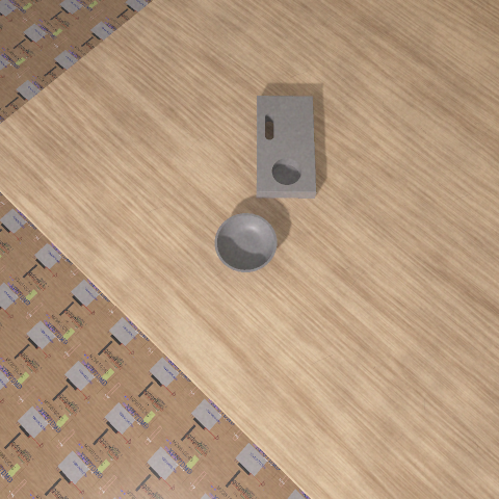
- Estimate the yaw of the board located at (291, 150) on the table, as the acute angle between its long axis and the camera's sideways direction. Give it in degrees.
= 90
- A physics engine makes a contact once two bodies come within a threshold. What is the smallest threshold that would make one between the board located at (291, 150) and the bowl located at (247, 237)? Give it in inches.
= 1.2
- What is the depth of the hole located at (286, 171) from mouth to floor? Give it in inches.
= 0.7
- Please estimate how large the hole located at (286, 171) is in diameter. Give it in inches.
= 1.5
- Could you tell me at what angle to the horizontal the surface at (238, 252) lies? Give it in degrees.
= 1
